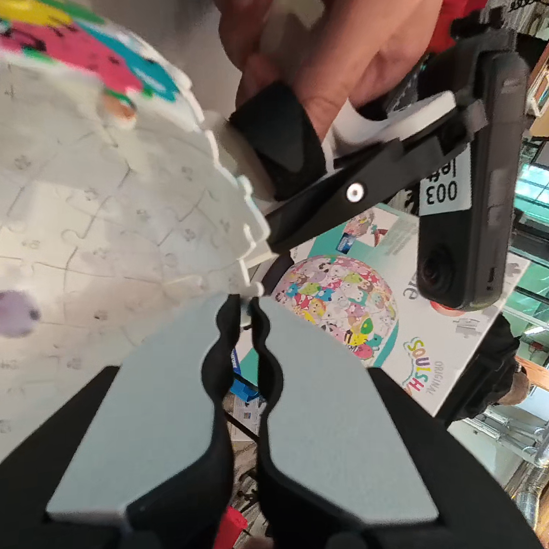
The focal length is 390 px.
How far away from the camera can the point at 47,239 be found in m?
0.083

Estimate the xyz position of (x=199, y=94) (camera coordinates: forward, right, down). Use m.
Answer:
(0.221, -0.041, -0.091)

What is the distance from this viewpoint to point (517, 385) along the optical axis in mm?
2277

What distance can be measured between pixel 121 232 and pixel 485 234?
16.4 cm

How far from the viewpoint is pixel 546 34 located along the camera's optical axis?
15.304 ft

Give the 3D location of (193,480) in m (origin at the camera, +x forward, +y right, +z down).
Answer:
(0.062, -0.014, 0.036)

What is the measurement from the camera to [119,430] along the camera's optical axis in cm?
7.1

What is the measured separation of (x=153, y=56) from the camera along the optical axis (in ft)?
0.300

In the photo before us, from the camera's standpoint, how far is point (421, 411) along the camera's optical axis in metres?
0.082

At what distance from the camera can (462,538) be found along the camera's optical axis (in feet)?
0.187

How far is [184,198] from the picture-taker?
0.370 feet

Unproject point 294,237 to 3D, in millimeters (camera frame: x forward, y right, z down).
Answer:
(155, 7, -12)

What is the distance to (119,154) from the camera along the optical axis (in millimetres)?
85
